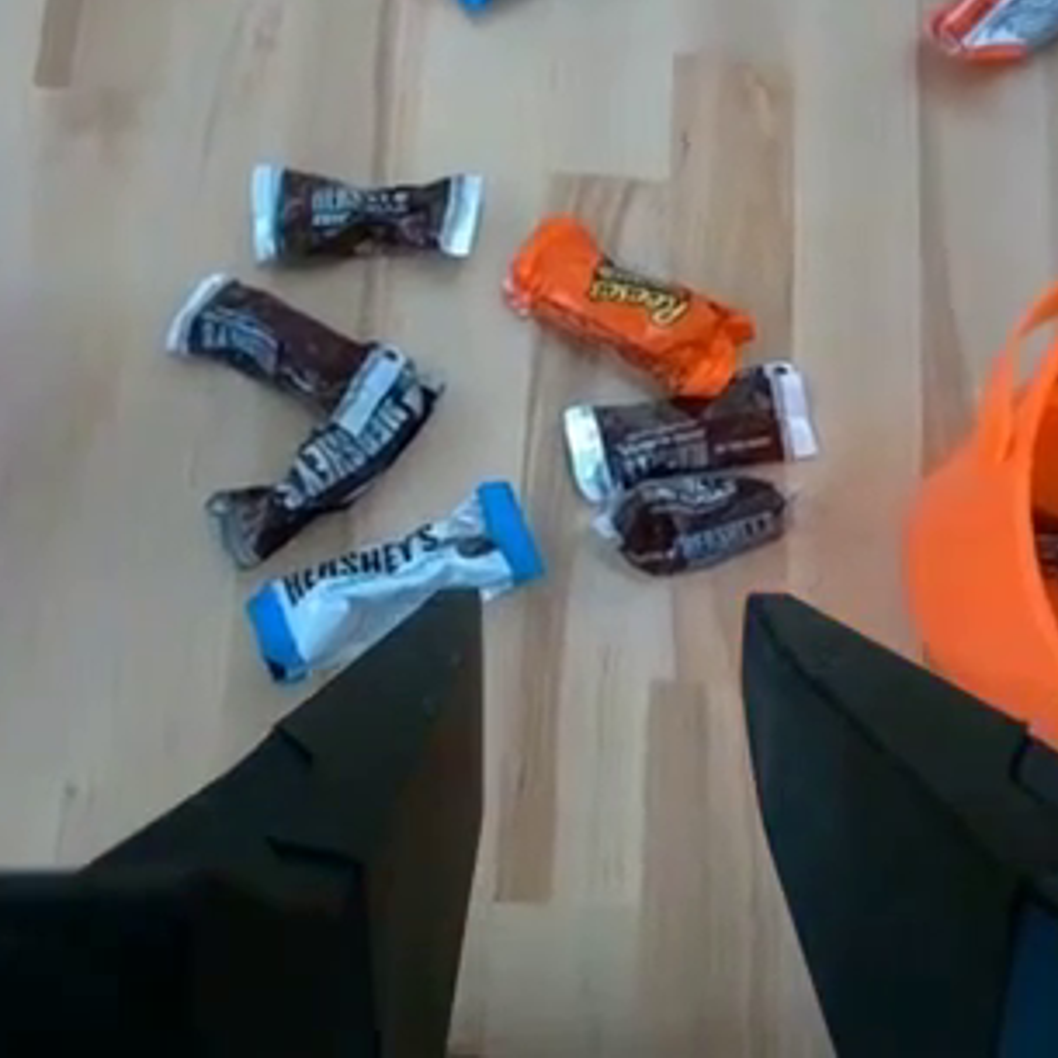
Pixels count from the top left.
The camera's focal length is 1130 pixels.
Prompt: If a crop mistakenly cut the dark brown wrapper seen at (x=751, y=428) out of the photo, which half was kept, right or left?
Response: left

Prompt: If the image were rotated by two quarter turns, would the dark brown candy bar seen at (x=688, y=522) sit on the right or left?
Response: left

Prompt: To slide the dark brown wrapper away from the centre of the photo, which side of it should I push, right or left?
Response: left

